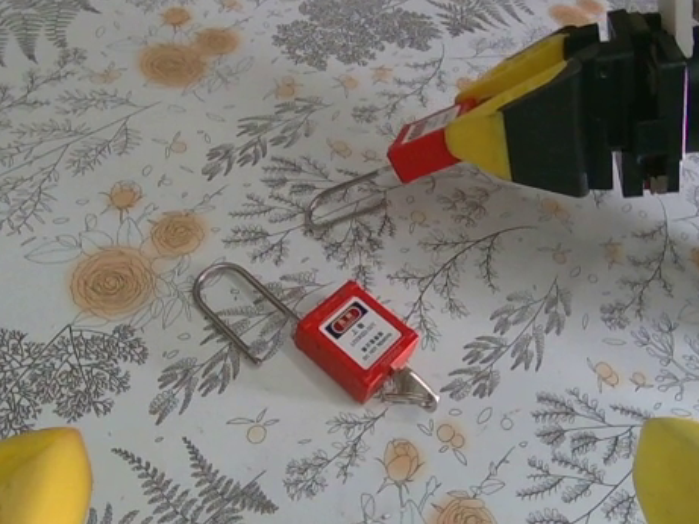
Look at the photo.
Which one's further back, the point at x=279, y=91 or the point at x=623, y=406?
The point at x=279, y=91
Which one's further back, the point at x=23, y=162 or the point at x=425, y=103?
The point at x=425, y=103
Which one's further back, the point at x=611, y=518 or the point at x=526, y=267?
The point at x=526, y=267
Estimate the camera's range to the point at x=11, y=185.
Around 0.310 metres
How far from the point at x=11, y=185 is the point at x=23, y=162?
Around 0.017 metres
